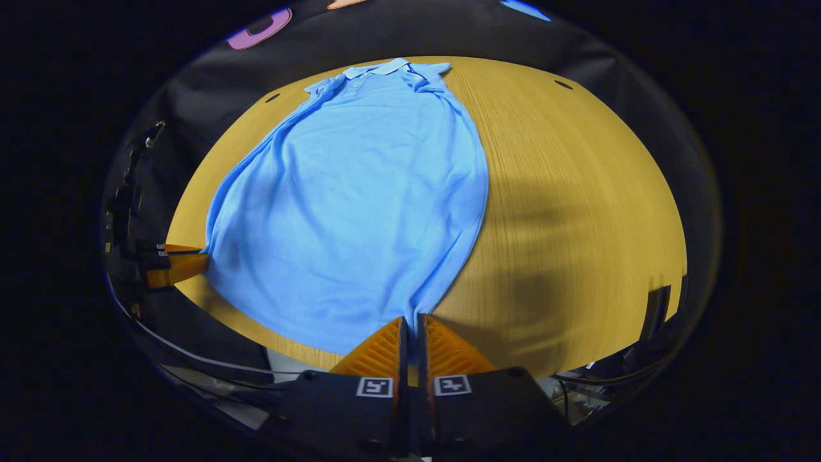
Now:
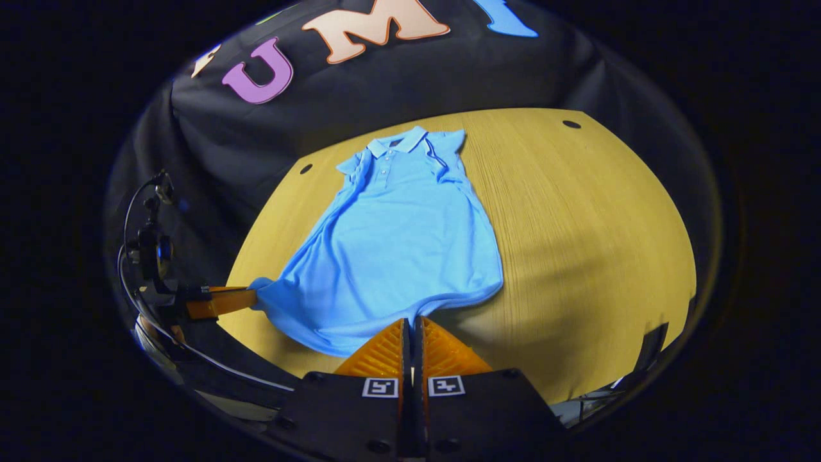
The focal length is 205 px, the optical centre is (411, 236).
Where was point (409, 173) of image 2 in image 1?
[384, 86]
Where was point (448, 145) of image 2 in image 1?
[431, 69]
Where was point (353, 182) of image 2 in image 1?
[319, 93]
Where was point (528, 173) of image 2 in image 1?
[517, 99]
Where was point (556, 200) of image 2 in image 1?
[547, 124]
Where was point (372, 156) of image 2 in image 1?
[345, 78]
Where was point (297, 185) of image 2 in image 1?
[259, 112]
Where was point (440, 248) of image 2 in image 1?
[413, 140]
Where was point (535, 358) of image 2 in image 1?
[545, 287]
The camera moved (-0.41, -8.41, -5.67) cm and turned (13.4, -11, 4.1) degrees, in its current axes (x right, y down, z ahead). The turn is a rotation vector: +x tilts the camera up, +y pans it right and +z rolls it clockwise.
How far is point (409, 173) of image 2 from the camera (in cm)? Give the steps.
Same point in image 1: (384, 86)
Lens distortion: too large to triangulate
Depth by eye ≈ 39.6 cm
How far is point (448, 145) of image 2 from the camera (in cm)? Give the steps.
Same point in image 1: (431, 69)
Lens distortion: too large to triangulate
Depth by eye ≈ 41.8 cm
